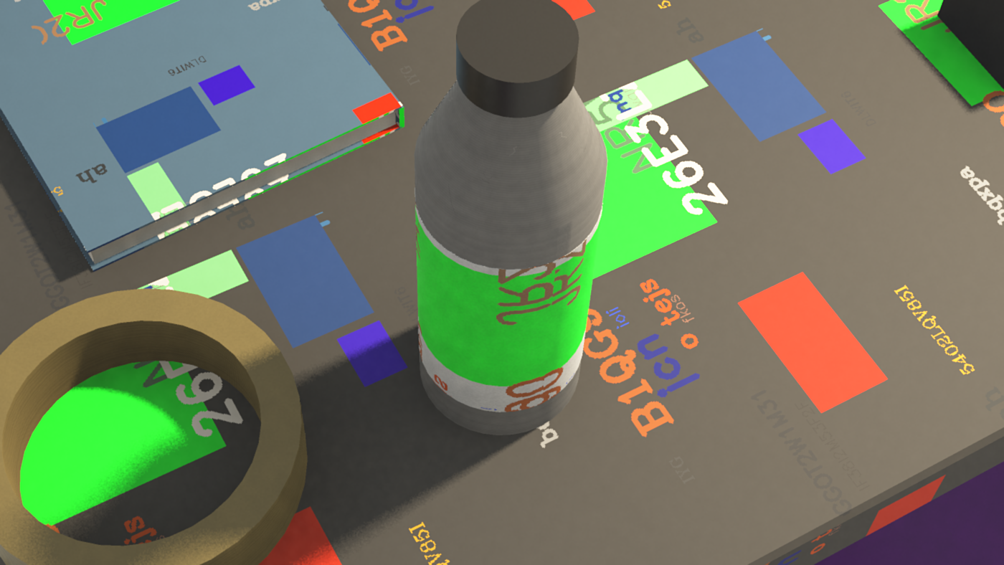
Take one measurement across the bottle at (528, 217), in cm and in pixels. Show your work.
Physical size ≈ 5.0 cm
Endpoints: (415, 217), (600, 217)
Size in the image = 600 - 415 = 185 px
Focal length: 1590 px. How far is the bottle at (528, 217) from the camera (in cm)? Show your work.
Distance from the camera = focal length · physical size / size in the image = 1590 · 5.0 / 185 = 43.0 cm
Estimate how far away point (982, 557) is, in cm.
132.2
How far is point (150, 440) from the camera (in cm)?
49.7
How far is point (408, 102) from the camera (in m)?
0.58
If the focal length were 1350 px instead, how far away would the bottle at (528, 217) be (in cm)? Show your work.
Distance from the camera = focal length · physical size / size in the image = 1350 · 5.0 / 185 = 36.5 cm
